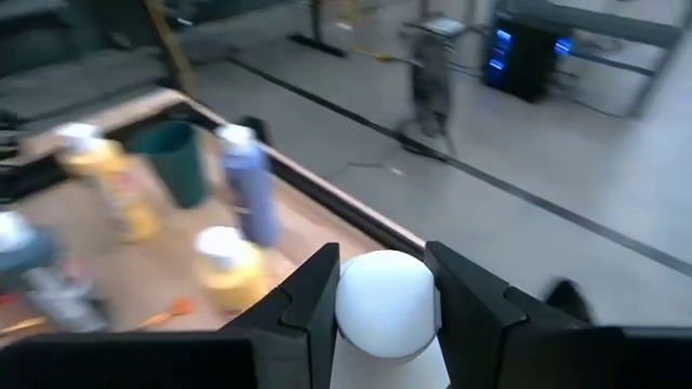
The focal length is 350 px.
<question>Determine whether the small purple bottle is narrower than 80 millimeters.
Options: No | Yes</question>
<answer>Yes</answer>
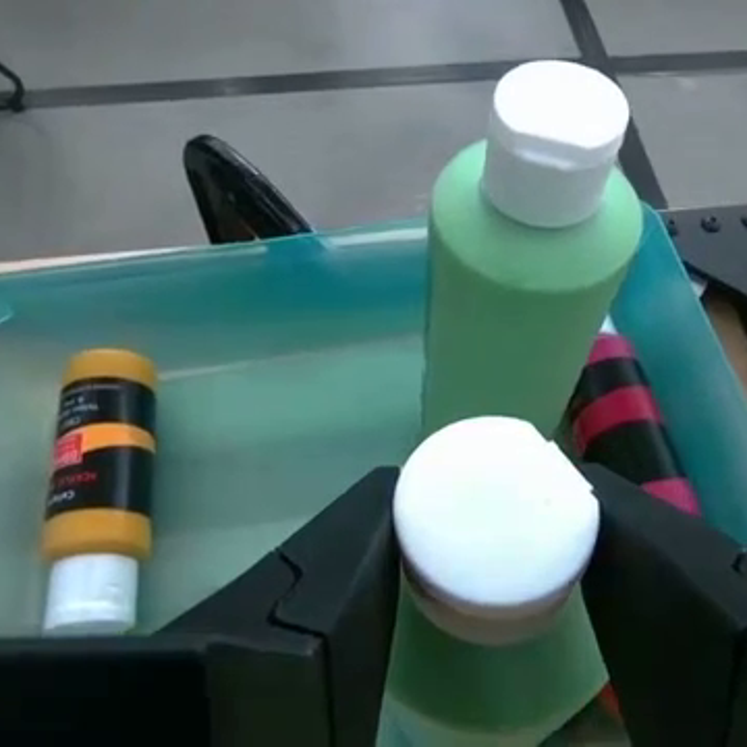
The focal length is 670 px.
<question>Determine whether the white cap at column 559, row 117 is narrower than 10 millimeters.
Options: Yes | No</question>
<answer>No</answer>
